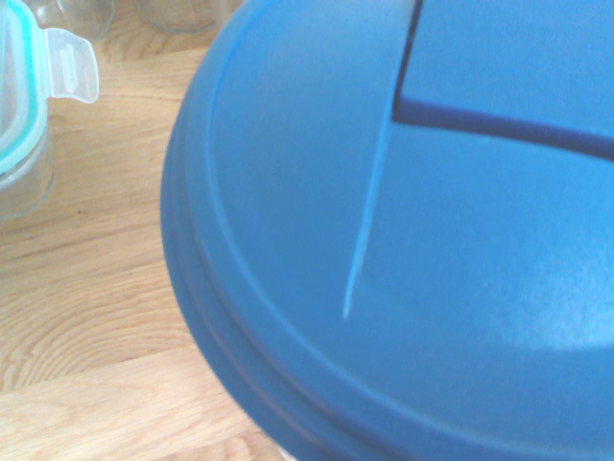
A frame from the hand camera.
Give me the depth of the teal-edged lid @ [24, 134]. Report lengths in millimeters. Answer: 286 millimeters
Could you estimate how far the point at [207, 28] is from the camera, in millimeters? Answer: 405 millimeters
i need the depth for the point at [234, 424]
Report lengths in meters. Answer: 0.290 meters
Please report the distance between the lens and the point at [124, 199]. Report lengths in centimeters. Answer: 34.4 centimeters
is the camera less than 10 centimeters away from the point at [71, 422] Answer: no
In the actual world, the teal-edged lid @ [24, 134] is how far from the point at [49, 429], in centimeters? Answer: 14.4 centimeters
